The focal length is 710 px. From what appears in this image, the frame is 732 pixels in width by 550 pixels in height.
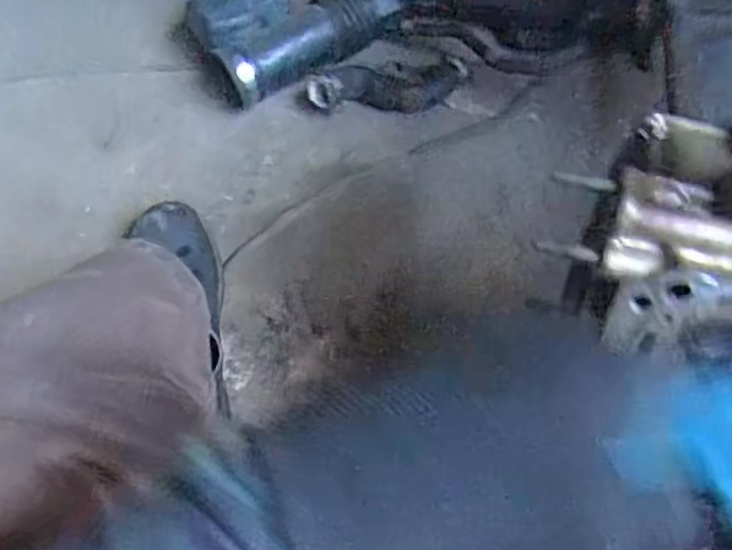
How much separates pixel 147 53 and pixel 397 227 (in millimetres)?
452

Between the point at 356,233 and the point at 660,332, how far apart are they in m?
0.512

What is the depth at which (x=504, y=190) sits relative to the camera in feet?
2.717

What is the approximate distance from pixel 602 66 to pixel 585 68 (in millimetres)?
21

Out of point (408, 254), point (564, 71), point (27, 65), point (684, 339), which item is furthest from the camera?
point (27, 65)

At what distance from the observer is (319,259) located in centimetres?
81.8

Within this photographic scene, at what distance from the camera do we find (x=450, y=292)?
2.571 ft

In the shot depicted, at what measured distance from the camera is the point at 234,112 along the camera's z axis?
3.042 ft

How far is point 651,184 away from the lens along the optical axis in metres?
0.350

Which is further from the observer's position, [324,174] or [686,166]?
[324,174]

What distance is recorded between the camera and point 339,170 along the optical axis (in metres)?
0.869

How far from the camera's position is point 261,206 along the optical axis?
2.805 ft

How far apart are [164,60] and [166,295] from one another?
1.879 ft

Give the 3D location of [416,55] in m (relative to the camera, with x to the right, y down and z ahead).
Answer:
(0.066, -0.287, 0.926)

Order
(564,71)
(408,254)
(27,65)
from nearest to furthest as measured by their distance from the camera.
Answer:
(408,254) < (564,71) < (27,65)

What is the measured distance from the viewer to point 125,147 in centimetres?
90.4

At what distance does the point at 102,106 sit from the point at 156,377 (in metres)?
0.562

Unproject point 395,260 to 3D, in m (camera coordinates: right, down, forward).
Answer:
(0.034, -0.016, 0.812)

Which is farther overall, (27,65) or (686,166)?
(27,65)

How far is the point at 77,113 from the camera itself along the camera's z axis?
92.9 cm

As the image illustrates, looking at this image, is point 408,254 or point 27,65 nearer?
point 408,254

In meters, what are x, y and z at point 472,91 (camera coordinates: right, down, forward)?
(0.137, -0.236, 0.909)

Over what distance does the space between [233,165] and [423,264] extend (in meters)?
0.280
